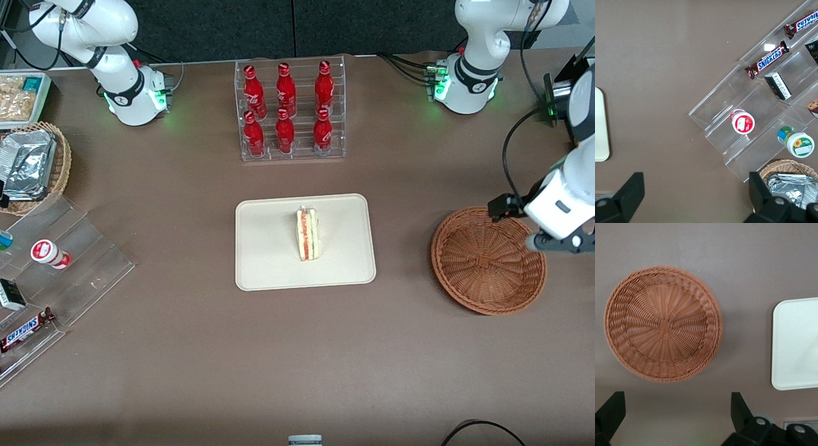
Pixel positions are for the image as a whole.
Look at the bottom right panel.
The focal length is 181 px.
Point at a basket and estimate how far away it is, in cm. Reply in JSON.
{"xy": [663, 322], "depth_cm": 47.7}
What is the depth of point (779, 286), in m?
0.462
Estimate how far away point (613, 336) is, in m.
0.455
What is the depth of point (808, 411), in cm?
56.5
